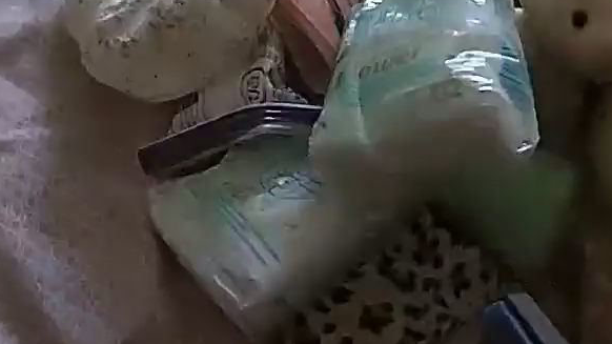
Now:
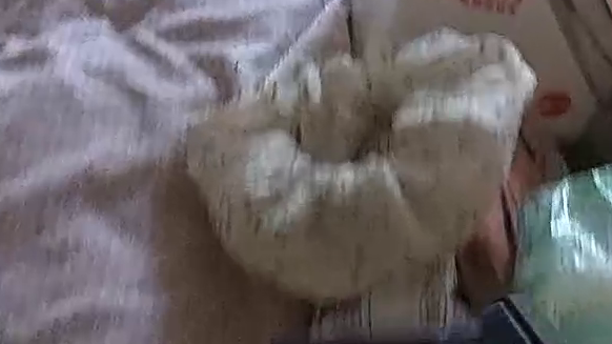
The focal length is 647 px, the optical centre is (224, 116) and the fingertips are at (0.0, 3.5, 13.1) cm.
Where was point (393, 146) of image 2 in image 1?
out of view
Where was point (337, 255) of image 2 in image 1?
[173, 57]
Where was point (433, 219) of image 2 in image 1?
[239, 4]
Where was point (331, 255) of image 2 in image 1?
[169, 59]
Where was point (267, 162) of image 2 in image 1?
out of view
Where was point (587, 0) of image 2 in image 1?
out of view
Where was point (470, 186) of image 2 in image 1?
out of view
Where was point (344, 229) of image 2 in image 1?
[175, 34]
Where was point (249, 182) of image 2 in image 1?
[100, 15]
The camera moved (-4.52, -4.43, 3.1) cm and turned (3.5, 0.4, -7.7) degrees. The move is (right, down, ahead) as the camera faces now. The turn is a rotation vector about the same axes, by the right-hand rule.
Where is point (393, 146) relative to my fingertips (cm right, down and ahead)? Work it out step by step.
Match in image 1: out of view, so can't triangulate
Depth ~ 17.0 cm
Right of the camera ~ 4.6 cm
Down from the camera ~ 0.8 cm
From the fingertips = (right, down, depth) - fingertips = (4.6, 0.8, 17.0) - (0.0, 3.5, 13.1) = (4.6, -2.7, 3.9) cm
Between the fingers? no
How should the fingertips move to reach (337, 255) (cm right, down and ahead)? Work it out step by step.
Match in image 1: (173, 57)
Lens distortion: small
Without the rotation = (173, 57) rotated by (-3.5, -0.4, 7.7) degrees = (174, 90)
Disparity in y = 90 - 255 = -165 px
Pixels from centre = 90 - 116 = -26 px
Depth = (focal length * move down - pixels from centre * move ahead) / disparity = (647 * (-4.43) - (-26) * 3.1) / (-165) = (-2866.21 - (-80.6)) / (-165) = -2785.61 / (-165) = 16.9 cm
Right of the camera = (x - centre x) * depth / focal length = (337 - 224) * 16.9 / 647 = 3.0 cm
Down from the camera = (y - centre y) * depth / focal length = (255 - 116) * 16.9 / 647 = 3.6 cm
From the fingertips = (right, down, depth) - fingertips = (3.0, 3.6, 16.9) - (0.0, 3.5, 13.1) = (3.0, 0.1, 3.8) cm
Between the fingers? no
